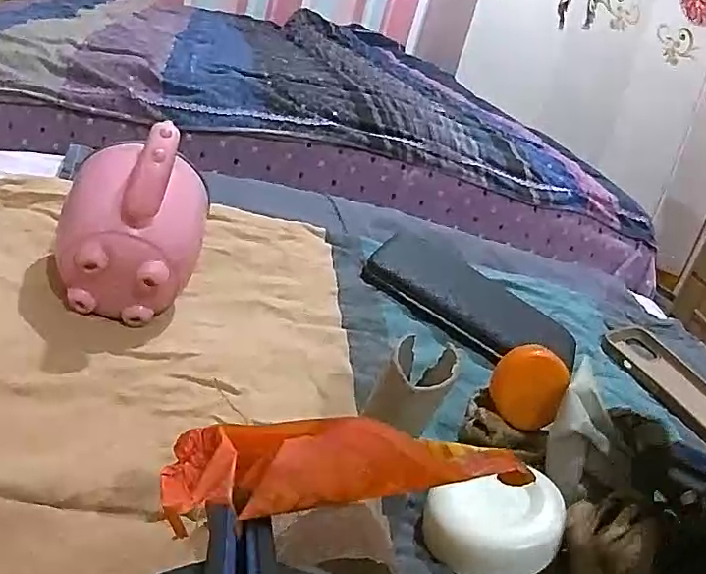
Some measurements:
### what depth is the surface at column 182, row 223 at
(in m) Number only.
0.279

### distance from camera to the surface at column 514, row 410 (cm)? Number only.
27.2

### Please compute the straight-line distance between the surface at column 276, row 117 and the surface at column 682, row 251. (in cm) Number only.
261.0

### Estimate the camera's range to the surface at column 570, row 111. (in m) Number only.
2.399

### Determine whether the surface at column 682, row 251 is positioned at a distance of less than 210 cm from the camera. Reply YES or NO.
NO

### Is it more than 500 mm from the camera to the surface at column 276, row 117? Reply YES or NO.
YES

